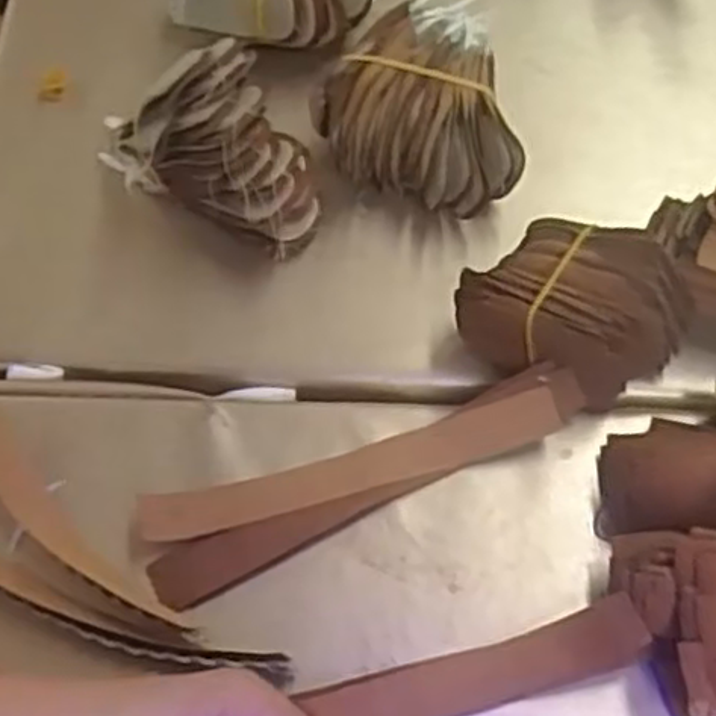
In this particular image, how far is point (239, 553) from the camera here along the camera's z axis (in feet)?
1.289

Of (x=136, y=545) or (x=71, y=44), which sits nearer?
(x=136, y=545)

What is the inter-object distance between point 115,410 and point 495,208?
7.54 inches

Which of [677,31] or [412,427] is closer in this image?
[412,427]

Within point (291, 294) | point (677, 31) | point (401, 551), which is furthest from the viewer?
point (677, 31)

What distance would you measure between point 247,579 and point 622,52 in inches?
12.42

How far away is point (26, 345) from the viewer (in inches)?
17.54

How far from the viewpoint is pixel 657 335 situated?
1.301 feet

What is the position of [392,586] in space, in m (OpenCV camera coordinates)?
(0.013, 0.087, 0.385)

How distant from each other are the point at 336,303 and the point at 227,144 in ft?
0.279

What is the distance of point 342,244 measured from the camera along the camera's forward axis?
0.461 meters

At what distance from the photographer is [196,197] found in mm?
443

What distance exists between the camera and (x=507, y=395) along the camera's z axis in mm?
403

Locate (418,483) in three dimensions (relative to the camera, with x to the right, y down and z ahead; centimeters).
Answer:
(2.4, 5.0, 40.2)

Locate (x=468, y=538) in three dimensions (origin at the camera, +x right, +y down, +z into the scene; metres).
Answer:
(0.043, 0.070, 0.391)

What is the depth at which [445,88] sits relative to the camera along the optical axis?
44.7 centimetres

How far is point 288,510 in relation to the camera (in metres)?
0.398

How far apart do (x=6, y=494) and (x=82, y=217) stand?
0.456 feet

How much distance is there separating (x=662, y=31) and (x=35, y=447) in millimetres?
360

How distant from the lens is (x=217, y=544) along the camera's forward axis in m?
0.394

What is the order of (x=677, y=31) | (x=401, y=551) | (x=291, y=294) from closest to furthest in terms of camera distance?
(x=401, y=551) → (x=291, y=294) → (x=677, y=31)

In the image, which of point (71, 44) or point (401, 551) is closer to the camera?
point (401, 551)

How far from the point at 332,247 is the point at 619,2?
0.674ft
